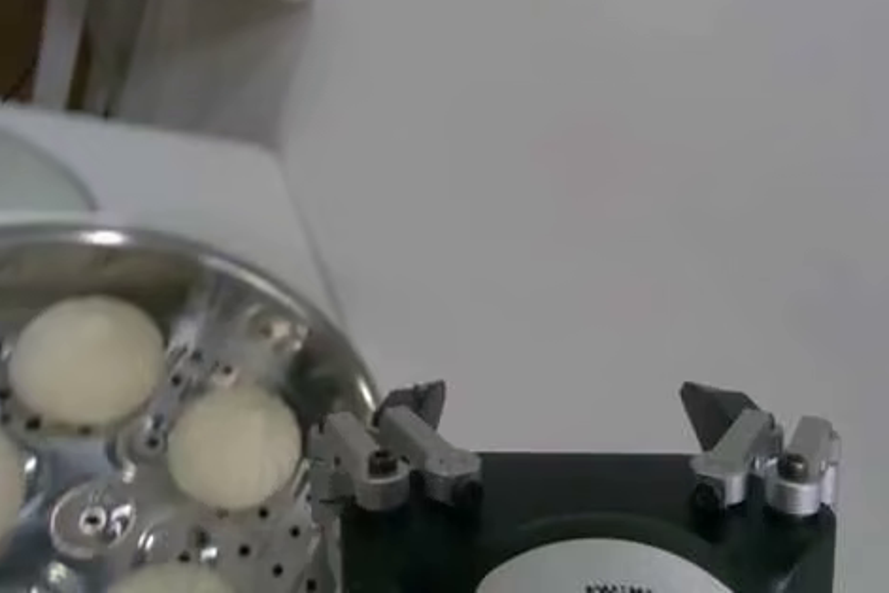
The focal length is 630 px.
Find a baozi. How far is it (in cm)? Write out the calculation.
Location: (234, 444)
Edge pixels: (197, 401), (271, 494)
Span in pixels = √((271 - 197)² + (494 - 401)²) = 119 px
Physical span ≈ 7.3 cm
Distance from the camera = focal length × physical span / span in pixels = 630 × 7.3 / 119 = 38.6 cm
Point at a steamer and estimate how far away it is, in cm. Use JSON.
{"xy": [265, 278], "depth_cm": 41.5}
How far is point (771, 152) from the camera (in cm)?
35.5
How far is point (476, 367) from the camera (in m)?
0.54
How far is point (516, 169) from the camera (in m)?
0.51
